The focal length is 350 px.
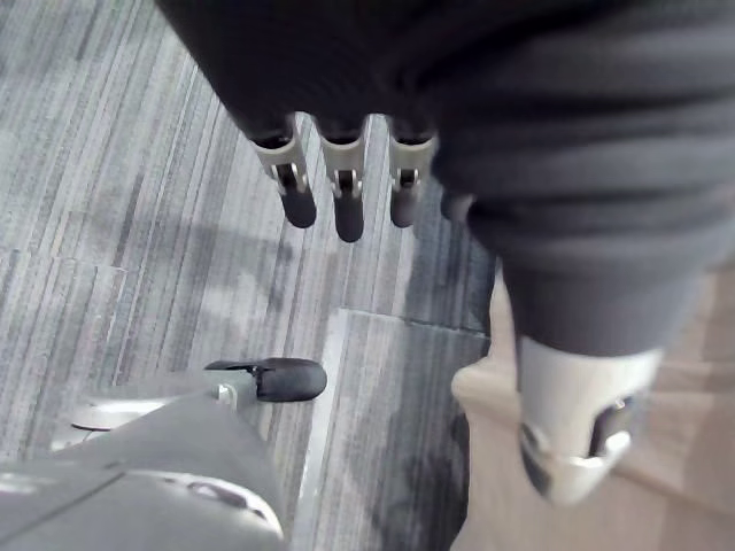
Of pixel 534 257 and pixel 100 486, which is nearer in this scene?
pixel 534 257

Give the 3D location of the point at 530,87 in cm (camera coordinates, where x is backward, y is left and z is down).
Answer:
(-4.8, -2.1, -2.7)

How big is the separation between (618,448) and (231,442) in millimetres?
232

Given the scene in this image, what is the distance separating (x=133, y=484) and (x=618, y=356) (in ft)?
0.560

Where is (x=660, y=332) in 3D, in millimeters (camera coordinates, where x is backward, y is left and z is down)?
(-62, -51, 8)

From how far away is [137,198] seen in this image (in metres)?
0.532

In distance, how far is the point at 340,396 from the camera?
0.577 m

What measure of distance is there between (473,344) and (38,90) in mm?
817

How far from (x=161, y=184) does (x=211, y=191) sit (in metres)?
0.073

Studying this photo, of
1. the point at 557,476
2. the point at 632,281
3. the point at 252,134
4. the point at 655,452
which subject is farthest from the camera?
the point at 655,452

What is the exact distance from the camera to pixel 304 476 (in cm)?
54.7

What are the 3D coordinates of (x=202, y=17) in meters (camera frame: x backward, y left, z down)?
(-0.066, 0.034, -0.051)

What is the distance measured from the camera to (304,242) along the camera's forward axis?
0.592m

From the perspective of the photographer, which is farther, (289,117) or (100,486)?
(100,486)

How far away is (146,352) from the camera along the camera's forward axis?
515 millimetres

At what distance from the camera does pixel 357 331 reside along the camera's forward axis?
0.596m

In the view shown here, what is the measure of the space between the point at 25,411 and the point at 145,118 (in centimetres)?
46.2

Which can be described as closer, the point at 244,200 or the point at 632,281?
the point at 632,281

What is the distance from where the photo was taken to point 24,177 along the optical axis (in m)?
0.504

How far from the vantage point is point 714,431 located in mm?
220

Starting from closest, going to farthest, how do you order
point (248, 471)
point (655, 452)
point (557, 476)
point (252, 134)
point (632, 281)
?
1. point (632, 281)
2. point (557, 476)
3. point (252, 134)
4. point (248, 471)
5. point (655, 452)

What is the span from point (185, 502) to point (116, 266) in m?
0.503

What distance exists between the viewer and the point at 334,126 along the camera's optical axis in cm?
11.3
